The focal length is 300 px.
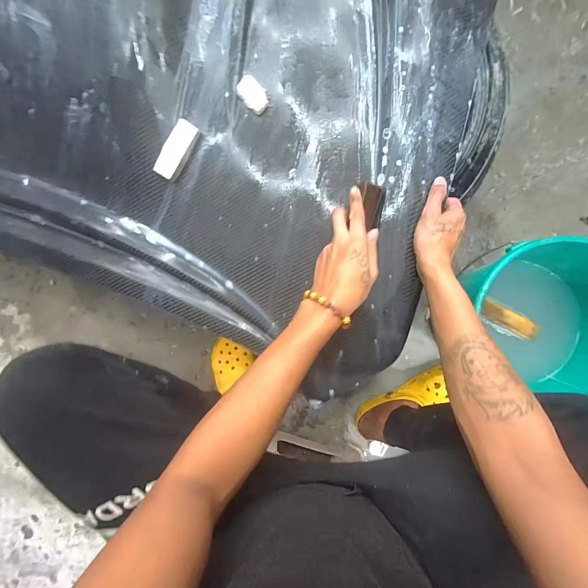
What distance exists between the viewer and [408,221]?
0.437m

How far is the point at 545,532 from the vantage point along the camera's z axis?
8.96 inches

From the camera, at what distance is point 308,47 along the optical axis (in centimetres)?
43.6

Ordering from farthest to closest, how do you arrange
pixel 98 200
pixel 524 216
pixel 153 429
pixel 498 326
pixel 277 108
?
1. pixel 524 216
2. pixel 498 326
3. pixel 98 200
4. pixel 277 108
5. pixel 153 429

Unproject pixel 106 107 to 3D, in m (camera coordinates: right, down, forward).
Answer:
(-0.291, -0.289, 0.460)

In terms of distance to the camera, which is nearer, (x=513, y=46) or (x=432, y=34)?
(x=432, y=34)

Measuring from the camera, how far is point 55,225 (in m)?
0.533

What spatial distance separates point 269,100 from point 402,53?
198 millimetres

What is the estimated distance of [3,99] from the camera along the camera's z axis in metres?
0.488

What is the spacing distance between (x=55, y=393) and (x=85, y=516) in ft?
0.467

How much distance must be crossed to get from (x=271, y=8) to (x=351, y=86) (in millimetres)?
165

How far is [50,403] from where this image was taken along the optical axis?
32.1 cm

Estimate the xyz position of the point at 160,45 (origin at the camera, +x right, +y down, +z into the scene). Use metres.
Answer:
(-0.199, -0.369, 0.440)

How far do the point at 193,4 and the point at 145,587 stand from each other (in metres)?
0.656

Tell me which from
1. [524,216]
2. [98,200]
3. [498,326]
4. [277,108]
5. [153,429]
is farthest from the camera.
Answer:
[524,216]

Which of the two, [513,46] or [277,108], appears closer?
[277,108]

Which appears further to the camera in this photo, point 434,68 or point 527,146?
point 527,146

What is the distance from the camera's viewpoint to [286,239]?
45.8cm

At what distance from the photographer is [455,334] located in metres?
0.362

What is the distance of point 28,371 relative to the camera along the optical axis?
1.074 ft

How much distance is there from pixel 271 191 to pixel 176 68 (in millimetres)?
232

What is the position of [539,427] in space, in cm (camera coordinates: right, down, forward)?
(23.2, 12.6, 28.0)

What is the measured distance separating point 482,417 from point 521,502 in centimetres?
7.5
